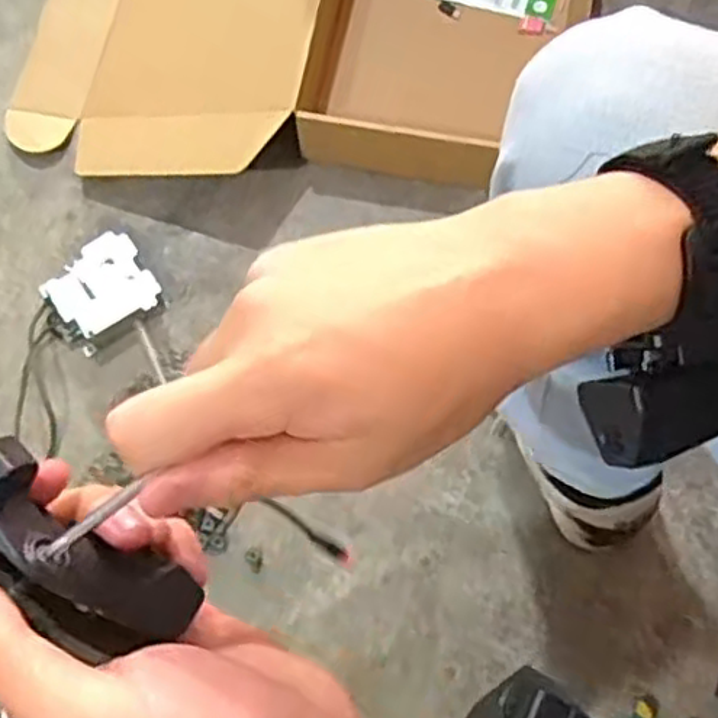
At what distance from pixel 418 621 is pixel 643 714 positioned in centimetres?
19.9

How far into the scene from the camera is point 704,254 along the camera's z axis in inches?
10.23

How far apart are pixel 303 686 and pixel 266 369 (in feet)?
0.32

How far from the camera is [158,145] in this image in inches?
33.87

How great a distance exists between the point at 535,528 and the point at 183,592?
23.42 inches

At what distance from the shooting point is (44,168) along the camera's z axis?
90.6 centimetres

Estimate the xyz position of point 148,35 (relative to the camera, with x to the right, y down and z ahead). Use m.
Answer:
(-0.244, -0.374, 0.977)

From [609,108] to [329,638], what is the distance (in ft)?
1.92

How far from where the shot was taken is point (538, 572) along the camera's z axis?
0.80m

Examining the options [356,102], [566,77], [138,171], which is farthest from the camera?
[356,102]

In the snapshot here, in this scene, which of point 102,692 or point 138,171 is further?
point 138,171

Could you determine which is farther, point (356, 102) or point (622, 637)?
point (356, 102)

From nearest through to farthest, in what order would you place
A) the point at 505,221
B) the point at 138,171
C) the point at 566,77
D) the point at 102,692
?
1. the point at 102,692
2. the point at 505,221
3. the point at 566,77
4. the point at 138,171

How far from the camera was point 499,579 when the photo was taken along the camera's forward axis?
0.80 m

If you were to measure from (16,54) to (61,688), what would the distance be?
0.92 metres

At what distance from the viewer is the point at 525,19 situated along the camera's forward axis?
97.1 cm

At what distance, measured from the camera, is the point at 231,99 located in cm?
91.2

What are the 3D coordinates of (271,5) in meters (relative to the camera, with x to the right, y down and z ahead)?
(-0.092, -0.372, 0.892)

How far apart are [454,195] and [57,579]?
725 mm

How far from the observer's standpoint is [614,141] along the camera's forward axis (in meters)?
0.33

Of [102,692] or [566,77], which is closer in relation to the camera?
[102,692]

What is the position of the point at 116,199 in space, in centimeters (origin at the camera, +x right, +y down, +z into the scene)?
(-25.3, -16.7, 88.8)

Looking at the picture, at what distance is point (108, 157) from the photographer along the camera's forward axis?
872 millimetres
